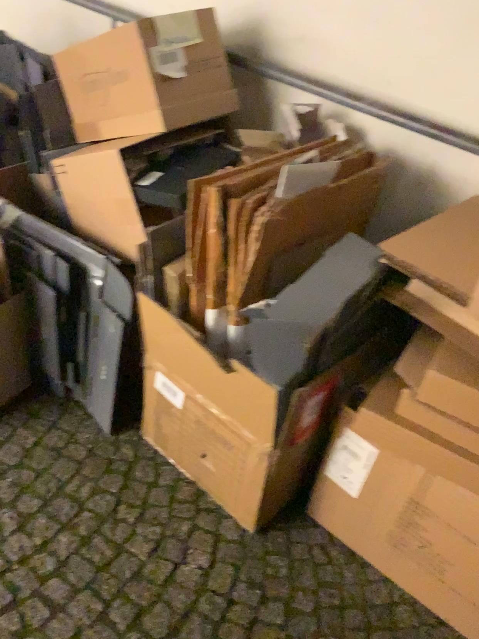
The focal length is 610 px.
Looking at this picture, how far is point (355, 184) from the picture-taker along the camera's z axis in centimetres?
133

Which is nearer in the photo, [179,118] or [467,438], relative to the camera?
[467,438]

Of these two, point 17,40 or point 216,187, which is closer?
point 216,187

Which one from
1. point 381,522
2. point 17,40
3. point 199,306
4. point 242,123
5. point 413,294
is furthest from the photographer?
point 17,40

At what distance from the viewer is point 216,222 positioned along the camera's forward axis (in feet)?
3.98

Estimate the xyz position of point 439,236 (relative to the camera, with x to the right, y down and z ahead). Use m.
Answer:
(0.41, -0.17, 1.28)

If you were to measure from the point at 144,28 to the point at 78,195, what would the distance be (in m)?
0.52

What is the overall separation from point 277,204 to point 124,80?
613 mm

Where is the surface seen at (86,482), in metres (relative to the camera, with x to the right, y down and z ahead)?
(-0.39, 0.41, 1.54)

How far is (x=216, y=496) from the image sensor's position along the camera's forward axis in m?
1.52

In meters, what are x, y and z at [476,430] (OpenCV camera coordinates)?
(0.41, 0.19, 1.07)

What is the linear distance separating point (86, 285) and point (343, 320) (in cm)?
70

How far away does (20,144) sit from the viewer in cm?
171

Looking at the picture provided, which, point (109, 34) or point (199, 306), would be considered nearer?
point (199, 306)

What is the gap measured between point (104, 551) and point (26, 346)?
0.61 metres

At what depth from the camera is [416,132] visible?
1461 mm

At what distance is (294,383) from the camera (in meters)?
1.18

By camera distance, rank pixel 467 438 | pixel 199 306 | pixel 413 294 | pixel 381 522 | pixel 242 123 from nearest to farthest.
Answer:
1. pixel 467 438
2. pixel 413 294
3. pixel 199 306
4. pixel 381 522
5. pixel 242 123

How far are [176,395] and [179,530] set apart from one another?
33cm

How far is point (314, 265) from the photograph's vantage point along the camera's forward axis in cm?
127

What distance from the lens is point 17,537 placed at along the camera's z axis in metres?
1.39

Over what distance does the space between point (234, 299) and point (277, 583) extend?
670mm

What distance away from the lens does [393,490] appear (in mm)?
1315
